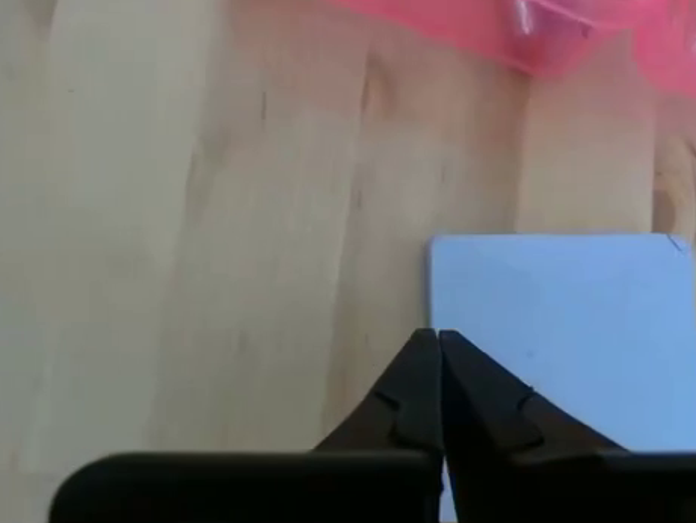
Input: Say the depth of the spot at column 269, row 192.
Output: The spot at column 269, row 192 is at a depth of 0.142 metres.
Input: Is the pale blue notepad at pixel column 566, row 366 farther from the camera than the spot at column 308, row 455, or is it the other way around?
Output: Of the pale blue notepad at pixel column 566, row 366 and the spot at column 308, row 455, the camera is farther from the pale blue notepad at pixel column 566, row 366.
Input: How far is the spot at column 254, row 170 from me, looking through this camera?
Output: The distance between the lens and the spot at column 254, row 170 is 0.143 metres.
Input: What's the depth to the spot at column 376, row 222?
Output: The camera is separated from the spot at column 376, row 222 by 0.141 metres.
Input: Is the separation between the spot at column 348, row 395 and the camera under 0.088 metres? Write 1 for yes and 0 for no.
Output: 0
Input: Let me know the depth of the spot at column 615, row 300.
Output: The image puts the spot at column 615, row 300 at a depth of 0.133 metres.
